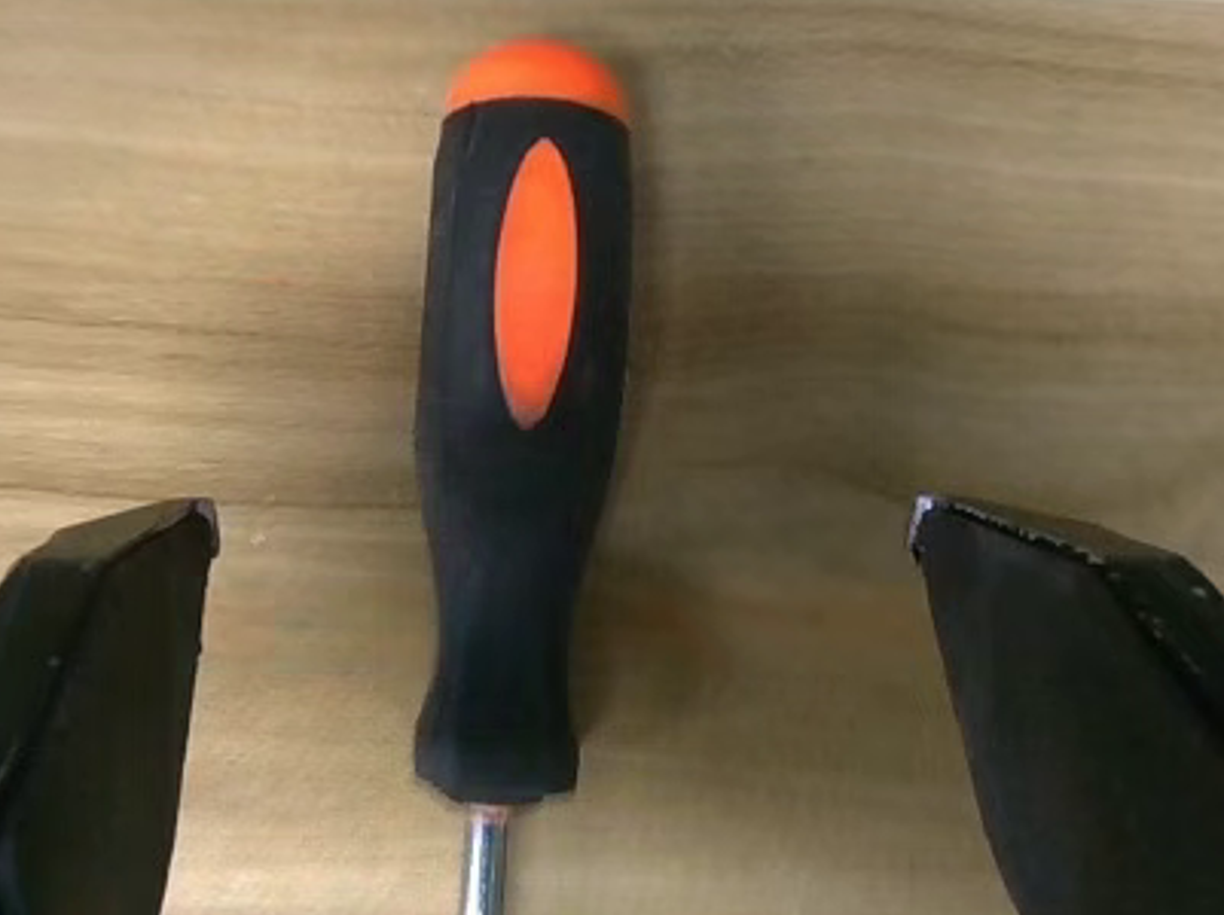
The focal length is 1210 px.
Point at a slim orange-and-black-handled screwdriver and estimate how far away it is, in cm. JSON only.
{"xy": [517, 431], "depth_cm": 13.5}
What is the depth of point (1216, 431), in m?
0.158
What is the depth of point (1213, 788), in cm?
6.6
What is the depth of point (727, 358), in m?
0.158
